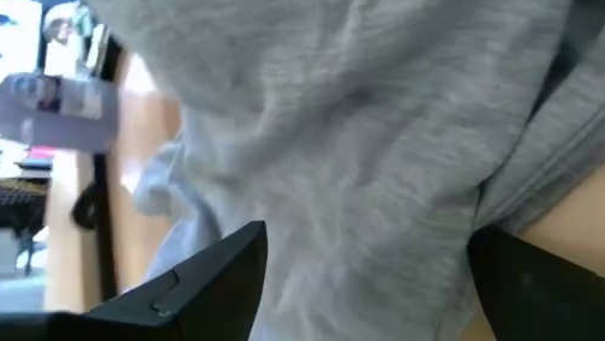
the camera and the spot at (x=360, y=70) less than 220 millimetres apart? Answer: yes
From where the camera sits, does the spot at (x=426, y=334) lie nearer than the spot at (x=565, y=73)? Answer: no
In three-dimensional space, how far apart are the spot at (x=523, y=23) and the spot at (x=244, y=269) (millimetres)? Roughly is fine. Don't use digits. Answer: seventy-eight millimetres
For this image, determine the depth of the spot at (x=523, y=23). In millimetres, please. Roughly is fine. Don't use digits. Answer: seventy-seven millimetres
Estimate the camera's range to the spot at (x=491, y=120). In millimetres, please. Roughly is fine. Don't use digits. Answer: eighty-three millimetres
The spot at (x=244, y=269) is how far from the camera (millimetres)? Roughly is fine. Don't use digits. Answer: eighty-five millimetres
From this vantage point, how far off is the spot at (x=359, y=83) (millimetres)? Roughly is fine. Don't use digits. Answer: one hundred seven millimetres
